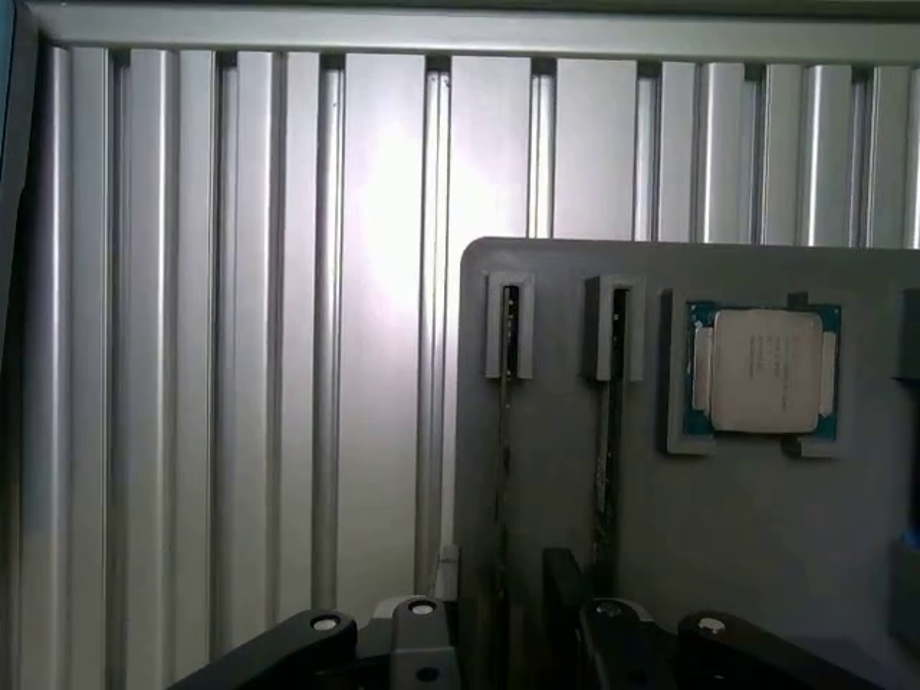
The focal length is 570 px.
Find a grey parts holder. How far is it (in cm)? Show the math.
Position in the image: (749, 531)
Edge pixels: (457, 457), (910, 467)
Apparent span = √((910 - 457)² + (467 - 457)²) = 453 px
Physical span ≈ 16.7 cm
Depth = focal length × physical span / apparent span = 570 × 16.7 / 453 = 21.0 cm
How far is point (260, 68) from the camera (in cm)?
21.3
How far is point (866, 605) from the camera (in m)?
0.208
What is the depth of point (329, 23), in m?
0.213
